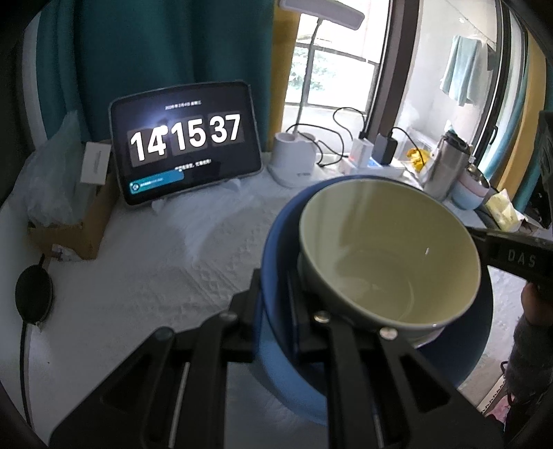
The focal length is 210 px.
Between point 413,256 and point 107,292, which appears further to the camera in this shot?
point 107,292

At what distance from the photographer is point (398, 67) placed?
15.61 inches

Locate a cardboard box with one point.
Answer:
[83,221]

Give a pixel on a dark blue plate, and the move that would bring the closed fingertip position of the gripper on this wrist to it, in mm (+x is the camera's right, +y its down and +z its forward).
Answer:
(277, 249), offset (1, -20, -15)

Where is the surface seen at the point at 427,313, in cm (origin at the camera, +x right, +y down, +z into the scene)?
(10.6, 6.3, 10.9)

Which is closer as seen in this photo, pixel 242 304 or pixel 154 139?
pixel 242 304

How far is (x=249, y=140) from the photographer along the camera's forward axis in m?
0.35

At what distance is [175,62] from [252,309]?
0.39m

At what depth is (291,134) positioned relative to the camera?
38.3cm

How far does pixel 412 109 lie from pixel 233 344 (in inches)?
107.96

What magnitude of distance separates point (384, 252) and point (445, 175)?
386 millimetres

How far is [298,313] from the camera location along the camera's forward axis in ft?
0.26

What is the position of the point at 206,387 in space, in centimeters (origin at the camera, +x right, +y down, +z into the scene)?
(-1.9, 4.7, 4.4)

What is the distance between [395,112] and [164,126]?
0.62 m

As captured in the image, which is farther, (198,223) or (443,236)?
(198,223)

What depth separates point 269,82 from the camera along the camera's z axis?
32.1 centimetres

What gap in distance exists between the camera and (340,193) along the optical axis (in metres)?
0.15

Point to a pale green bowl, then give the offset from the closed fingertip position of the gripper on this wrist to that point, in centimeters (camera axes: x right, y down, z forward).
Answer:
(387, 256), offset (9.4, -0.7, 2.8)

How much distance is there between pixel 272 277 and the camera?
0.340 ft

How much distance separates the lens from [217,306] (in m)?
0.20
